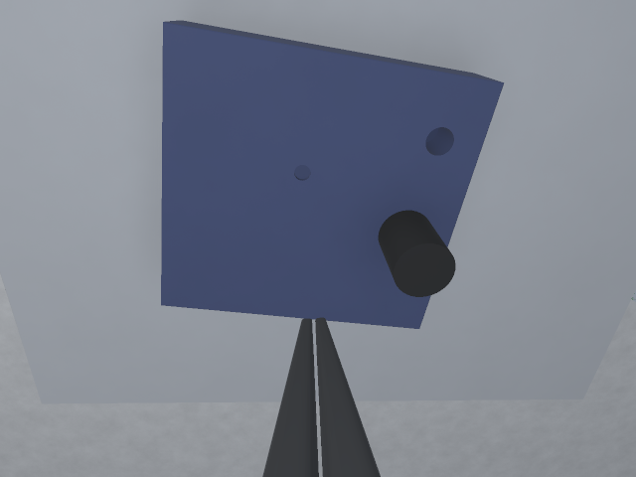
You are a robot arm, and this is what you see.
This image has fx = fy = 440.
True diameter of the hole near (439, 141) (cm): 2
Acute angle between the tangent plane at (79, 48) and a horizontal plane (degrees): 0
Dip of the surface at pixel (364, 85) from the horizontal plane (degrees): 0
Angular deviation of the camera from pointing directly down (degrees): 28
